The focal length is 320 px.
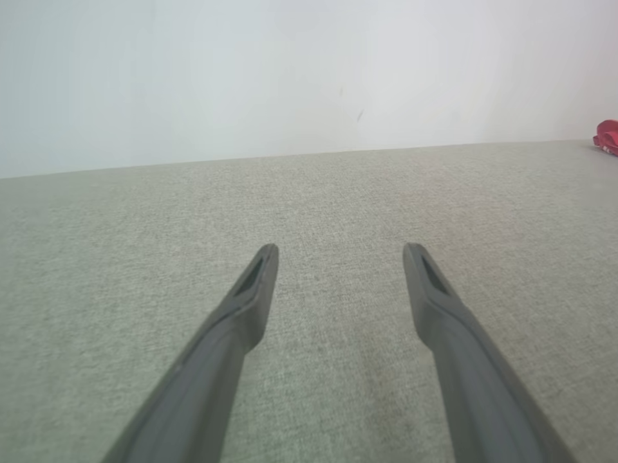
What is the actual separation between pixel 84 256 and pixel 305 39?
0.395 metres

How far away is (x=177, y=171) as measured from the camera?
293 mm

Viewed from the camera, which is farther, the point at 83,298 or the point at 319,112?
the point at 319,112

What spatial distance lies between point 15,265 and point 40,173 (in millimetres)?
349

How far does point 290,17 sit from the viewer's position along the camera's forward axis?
419 millimetres

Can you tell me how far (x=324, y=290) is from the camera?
6.25 inches

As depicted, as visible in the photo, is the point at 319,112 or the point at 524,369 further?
the point at 319,112

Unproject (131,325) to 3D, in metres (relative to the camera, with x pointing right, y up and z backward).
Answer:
(-0.080, -0.042, -0.144)

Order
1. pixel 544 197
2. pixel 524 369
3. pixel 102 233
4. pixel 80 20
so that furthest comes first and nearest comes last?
pixel 80 20 > pixel 544 197 > pixel 102 233 > pixel 524 369

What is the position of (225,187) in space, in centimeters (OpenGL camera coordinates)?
(-6.7, 3.6, -26.0)

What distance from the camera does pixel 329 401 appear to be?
11.5cm

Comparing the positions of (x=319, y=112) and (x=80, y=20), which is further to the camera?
(x=319, y=112)

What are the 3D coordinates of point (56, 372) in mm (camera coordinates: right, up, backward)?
(-101, -56, -126)

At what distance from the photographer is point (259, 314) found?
0.085 meters

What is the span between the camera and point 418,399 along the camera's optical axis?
0.115 m

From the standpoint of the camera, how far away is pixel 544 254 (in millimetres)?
181

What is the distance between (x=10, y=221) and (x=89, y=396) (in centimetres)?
17.5

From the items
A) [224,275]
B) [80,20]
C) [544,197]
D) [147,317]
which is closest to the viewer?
[147,317]

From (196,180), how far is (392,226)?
6.67 inches

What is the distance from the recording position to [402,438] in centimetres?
10.4

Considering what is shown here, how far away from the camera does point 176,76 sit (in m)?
0.426

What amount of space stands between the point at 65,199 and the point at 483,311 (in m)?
0.299
